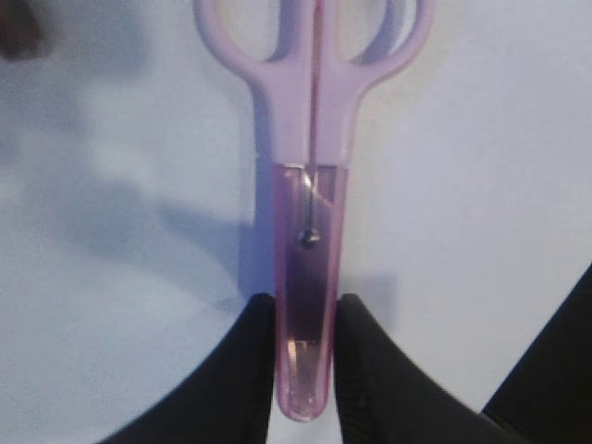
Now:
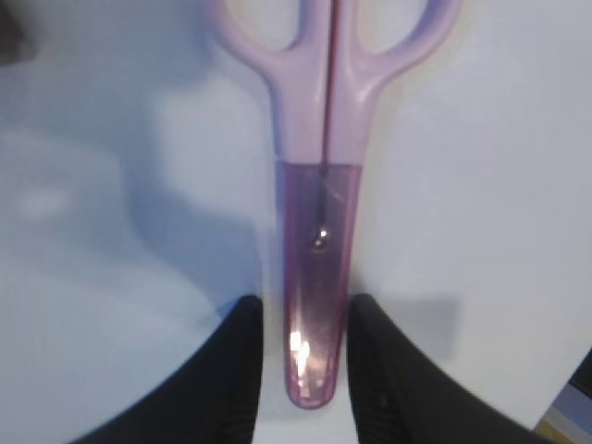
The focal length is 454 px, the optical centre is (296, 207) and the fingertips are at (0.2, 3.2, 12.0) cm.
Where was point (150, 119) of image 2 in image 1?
[145, 123]
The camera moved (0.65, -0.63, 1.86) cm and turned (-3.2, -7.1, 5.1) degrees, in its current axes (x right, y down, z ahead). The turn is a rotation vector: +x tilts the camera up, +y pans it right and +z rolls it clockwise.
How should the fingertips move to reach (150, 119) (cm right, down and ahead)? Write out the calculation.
In image 1: (145, 123)
Lens distortion: small
Without the rotation = (145, 123) rotated by (3.2, 7.1, -5.1) degrees = (196, 111)
Shift in x = 196 - 150 = 46 px
Pixels from centre = 196 - 296 = -100 px
Depth = (focal length × move right - pixels from centre × move ahead) / shift = (454 × 0.65 - (-100) × 1.86) / 46 = (295.1 - (-186)) / 46 = 481.1 / 46 = 10.5 cm
Right of the camera = (x - centre x) × depth / focal length = (150 - 296) × 10.5 / 454 = -3.4 cm
Down from the camera = (y - centre y) × depth / focal length = (119 - 207) × 10.5 / 454 = -2.0 cm
From the fingertips = (right, down, depth) - fingertips = (-3.4, -2.0, 10.5) - (0.2, 3.2, 12.0) = (-3.6, -5.2, -1.5) cm
Would closing now pinch that exact spot? no
